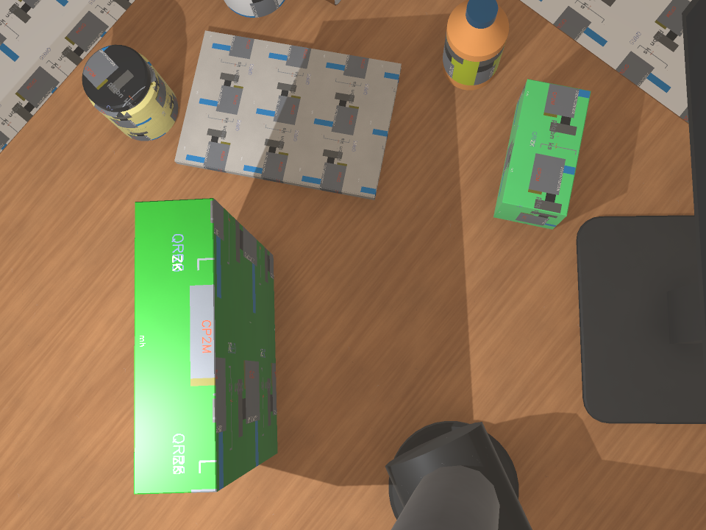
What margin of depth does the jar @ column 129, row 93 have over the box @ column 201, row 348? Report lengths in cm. ~21.8 cm
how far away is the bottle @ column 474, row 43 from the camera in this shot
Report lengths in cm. ~77.9 cm
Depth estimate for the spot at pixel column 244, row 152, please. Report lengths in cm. ~87.6 cm
